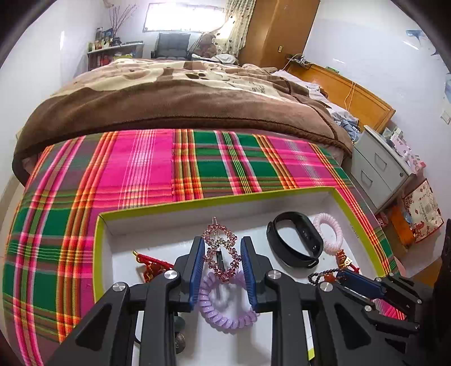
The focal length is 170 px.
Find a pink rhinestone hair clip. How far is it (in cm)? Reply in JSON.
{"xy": [215, 241], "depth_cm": 13.3}
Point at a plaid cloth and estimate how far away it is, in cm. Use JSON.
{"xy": [83, 177], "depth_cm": 16.8}
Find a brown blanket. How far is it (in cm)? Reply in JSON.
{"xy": [126, 94], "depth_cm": 45.5}
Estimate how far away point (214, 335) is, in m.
0.10
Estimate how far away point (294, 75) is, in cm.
159.3
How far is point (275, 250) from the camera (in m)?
0.16
